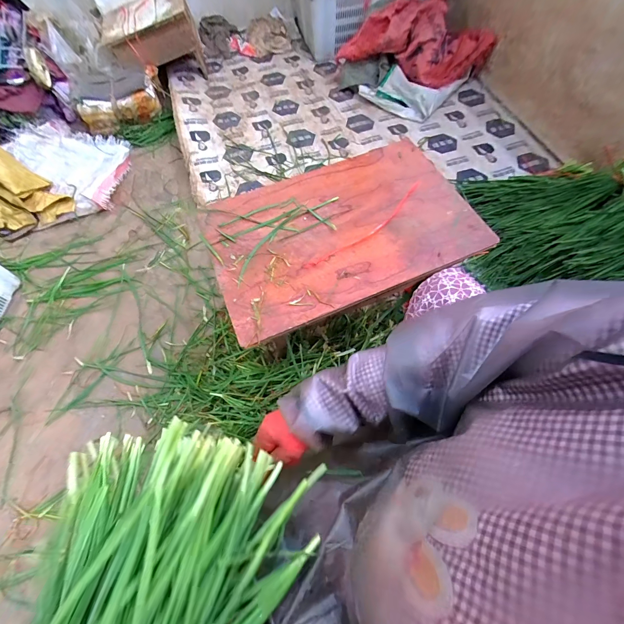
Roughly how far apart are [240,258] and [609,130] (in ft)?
4.58

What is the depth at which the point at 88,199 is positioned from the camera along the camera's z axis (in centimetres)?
135.0

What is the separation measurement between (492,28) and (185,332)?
1646 mm

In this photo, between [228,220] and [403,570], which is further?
[228,220]

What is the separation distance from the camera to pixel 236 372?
83.8cm

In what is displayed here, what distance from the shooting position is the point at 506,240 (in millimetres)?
1034

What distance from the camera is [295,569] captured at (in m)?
0.34

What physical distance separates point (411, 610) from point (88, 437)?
3.484 feet

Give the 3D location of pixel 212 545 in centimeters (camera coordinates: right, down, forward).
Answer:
(-10.0, 23.3, 30.7)

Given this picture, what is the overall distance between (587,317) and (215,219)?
0.71 m

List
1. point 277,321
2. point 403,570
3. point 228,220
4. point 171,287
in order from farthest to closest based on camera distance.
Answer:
point 171,287, point 228,220, point 277,321, point 403,570

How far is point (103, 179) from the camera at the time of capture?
1376 millimetres

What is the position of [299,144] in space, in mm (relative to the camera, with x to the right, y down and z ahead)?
(-61, -809, 1488)

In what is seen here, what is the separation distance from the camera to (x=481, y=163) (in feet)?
4.35

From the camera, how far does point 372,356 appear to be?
0.41m

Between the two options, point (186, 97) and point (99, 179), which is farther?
point (186, 97)

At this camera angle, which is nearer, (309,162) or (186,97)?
(309,162)

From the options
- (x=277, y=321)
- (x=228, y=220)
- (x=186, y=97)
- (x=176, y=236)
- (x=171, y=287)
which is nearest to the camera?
(x=277, y=321)

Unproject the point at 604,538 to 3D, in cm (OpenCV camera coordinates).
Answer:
(15.0, 11.6, 15.8)

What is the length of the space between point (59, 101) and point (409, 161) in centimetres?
200.6

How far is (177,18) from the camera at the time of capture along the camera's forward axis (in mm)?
1621

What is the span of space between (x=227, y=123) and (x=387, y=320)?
136.3cm

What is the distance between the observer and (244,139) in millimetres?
1528
